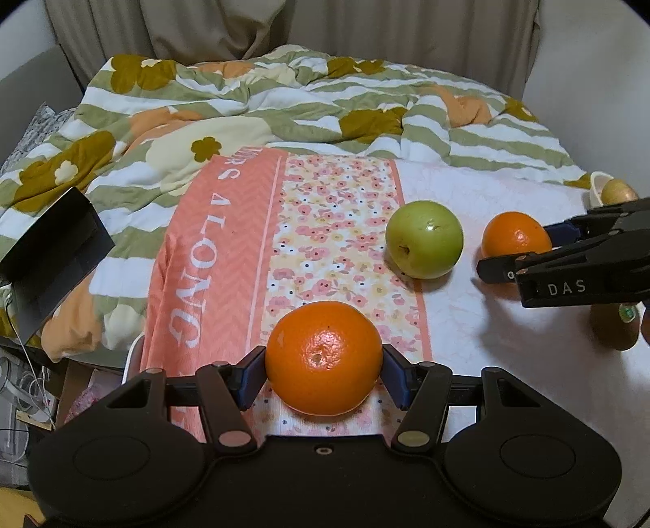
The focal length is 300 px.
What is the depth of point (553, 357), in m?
0.178
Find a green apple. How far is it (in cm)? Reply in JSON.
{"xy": [423, 232], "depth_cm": 17.9}
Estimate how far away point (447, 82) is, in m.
0.890
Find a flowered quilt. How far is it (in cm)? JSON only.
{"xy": [150, 122], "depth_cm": 60.5}
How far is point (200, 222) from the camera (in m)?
0.221
